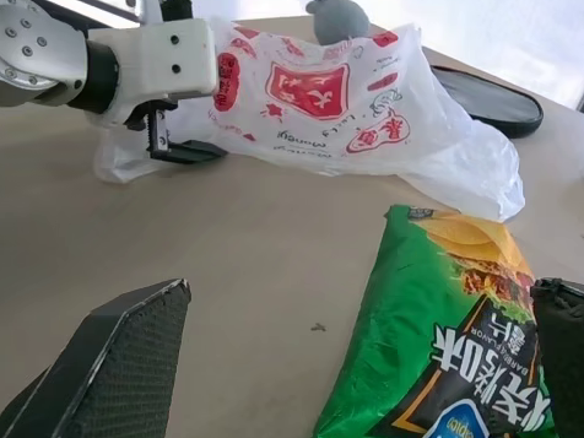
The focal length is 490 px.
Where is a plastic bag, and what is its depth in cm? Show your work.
Position in the image: (358, 106)
Edges: (342, 173), (376, 36)
Span in pixels = sqrt((376 - 342)**2 + (173 - 36)**2) = 141 px
True span ~ 13.2 cm
Distance = focal length * true span / span in pixels = 490 * 13.2 / 141 = 45.9 cm
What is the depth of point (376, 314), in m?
0.220
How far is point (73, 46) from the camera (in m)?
0.302
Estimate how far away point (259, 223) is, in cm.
36.3
